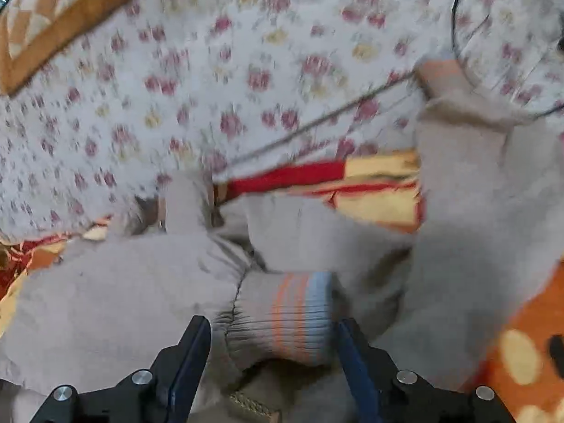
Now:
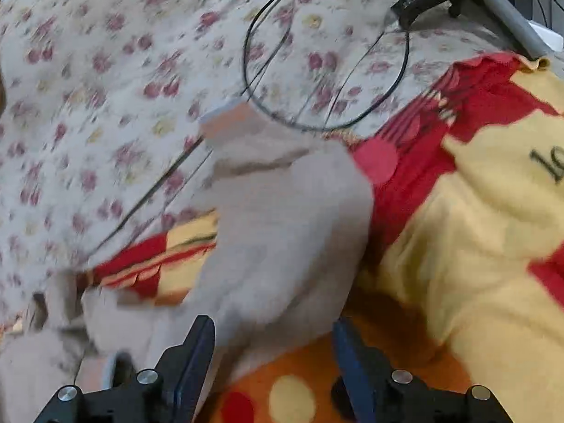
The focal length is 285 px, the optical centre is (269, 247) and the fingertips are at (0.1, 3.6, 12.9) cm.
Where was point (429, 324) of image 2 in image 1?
out of view
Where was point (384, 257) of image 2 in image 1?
out of view
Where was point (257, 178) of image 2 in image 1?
[473, 131]
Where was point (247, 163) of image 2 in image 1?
[468, 113]
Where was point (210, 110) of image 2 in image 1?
[421, 52]
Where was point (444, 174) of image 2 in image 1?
out of view
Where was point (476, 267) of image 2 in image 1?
out of view
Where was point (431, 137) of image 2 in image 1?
out of view
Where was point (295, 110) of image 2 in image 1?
[489, 84]
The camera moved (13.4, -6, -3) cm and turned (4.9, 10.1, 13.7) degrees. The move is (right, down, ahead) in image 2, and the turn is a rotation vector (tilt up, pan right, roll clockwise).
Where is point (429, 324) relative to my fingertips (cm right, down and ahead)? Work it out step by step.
Same point in image 1: out of view, so can't triangulate
Estimated depth ≈ 16.1 cm
Right of the camera ≈ 10.5 cm
Down from the camera ≈ 5.1 cm
From the fingertips = (right, down, depth) − fingertips = (10.5, 5.1, 16.1) − (0.1, 3.6, 12.9) = (10.4, 1.5, 3.2) cm
Is that point where the fingertips would close? no
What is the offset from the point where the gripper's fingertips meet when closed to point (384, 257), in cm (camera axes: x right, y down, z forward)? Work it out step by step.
Same point in image 1: out of view, so can't triangulate
Estimated depth ≈ 17.7 cm
Right of the camera ≈ 7.5 cm
Down from the camera ≈ 0.6 cm
From the fingertips = (right, down, depth) − fingertips = (7.5, 0.6, 17.7) − (0.1, 3.6, 12.9) = (7.4, -3.0, 4.8) cm
Is that point where the fingertips would close? no
